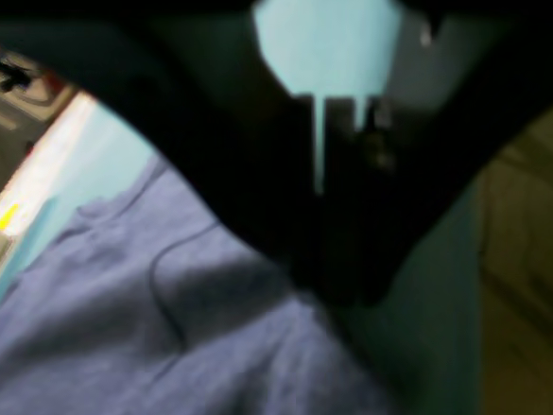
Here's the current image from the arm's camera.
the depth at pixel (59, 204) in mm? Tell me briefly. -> Estimated at 619 mm.
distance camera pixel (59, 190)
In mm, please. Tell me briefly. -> 674 mm from the camera.
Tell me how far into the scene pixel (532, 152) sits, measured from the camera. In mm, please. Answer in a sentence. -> Its depth is about 879 mm.
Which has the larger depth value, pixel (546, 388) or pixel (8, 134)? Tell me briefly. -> pixel (8, 134)
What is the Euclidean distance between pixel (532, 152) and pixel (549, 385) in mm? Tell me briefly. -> Approximately 427 mm.
